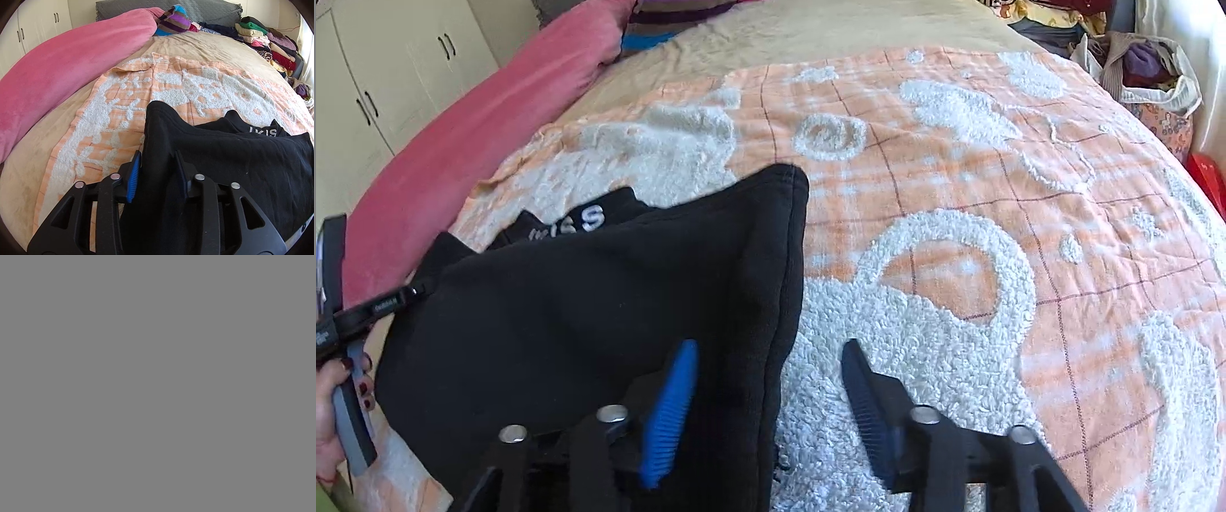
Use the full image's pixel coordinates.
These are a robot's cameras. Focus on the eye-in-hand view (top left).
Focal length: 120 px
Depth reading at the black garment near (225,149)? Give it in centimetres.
12.3 cm

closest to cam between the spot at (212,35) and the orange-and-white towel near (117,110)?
The orange-and-white towel near (117,110)

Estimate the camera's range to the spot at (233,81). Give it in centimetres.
25.9 cm

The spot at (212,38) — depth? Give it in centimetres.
74.0 cm

